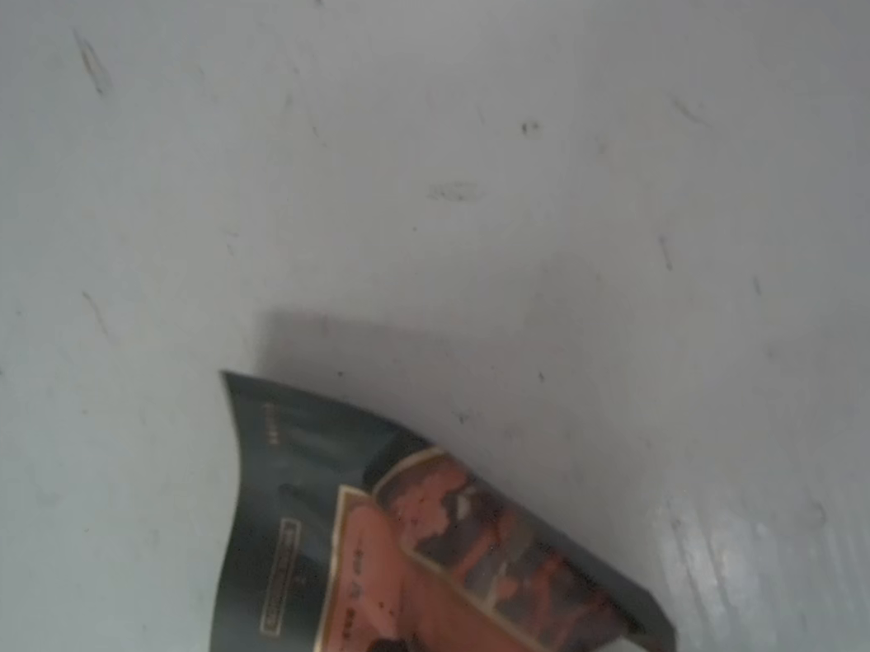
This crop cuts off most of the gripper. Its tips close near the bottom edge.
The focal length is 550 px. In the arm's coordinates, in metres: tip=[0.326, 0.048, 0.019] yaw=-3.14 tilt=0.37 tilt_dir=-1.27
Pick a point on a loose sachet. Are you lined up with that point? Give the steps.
Loose sachet: pixel (379, 551)
Going straight down, the gripper lands at: (445, 651)
Offset right in the image: about -0.010 m
Offset up in the image: about 0.021 m
Image right, in the arm's axes = (cos(yaw), sin(yaw)) = (cos(-3.14), sin(-3.14)) = (-1.000, -0.002)
Image up, in the arm's axes = (-sin(yaw), cos(yaw)) = (0.002, -1.000)
Move = offset right * image right + offset up * image up = -0.010 * (-1.000, -0.002) + 0.021 * (0.002, -1.000) = (0.010, -0.021) m
New position = tip + move = (0.326, 0.048) + (0.010, -0.021) = (0.336, 0.027) m
Distance to move = sqrt(0.010^2 + (-0.021)^2) = 0.023 m
Lined up (within 0.02 m)? 0.023 >= 0.02, so no
